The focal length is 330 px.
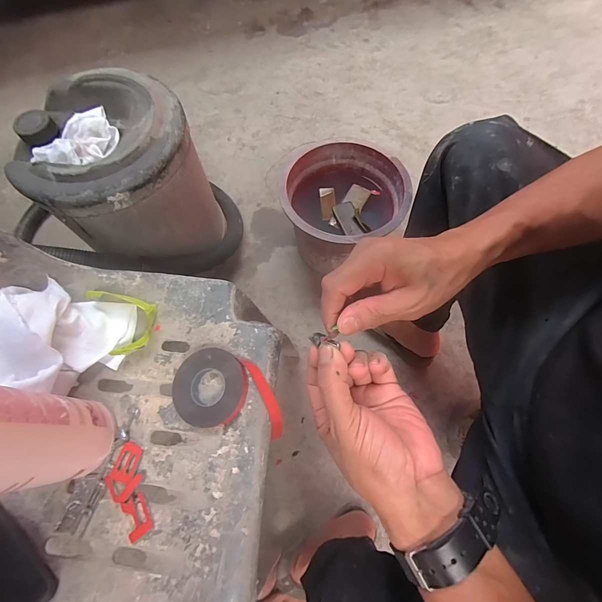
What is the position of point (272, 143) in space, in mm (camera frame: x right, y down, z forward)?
(-90, -493, 1016)

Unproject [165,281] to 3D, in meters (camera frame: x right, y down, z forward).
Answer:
(-0.165, -0.024, 0.398)

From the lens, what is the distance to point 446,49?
45.62 inches

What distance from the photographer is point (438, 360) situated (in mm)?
753

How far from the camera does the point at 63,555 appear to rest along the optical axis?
12.32 inches

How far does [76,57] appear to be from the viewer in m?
1.166

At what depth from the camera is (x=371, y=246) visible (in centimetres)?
24.7

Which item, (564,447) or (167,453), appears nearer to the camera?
(564,447)

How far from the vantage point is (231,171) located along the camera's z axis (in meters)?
0.968

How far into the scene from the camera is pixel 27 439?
24.7 cm

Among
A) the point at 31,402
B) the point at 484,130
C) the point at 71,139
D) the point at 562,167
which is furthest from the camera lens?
the point at 71,139

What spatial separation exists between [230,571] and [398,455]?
0.202 meters

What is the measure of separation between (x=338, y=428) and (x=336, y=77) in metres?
1.232

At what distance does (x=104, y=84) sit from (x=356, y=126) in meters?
0.720

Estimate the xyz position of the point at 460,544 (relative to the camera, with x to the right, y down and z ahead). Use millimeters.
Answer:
(99, 152, 202)

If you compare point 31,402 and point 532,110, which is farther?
point 532,110

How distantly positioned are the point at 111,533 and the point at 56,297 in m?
0.254

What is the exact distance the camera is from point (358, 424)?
224mm

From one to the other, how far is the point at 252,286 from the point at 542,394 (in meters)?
0.647

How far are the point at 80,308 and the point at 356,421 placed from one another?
0.353 m

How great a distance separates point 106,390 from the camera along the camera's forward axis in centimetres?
38.1

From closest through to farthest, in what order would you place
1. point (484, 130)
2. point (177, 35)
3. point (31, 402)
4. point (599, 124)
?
point (31, 402)
point (484, 130)
point (599, 124)
point (177, 35)

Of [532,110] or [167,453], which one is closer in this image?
[167,453]
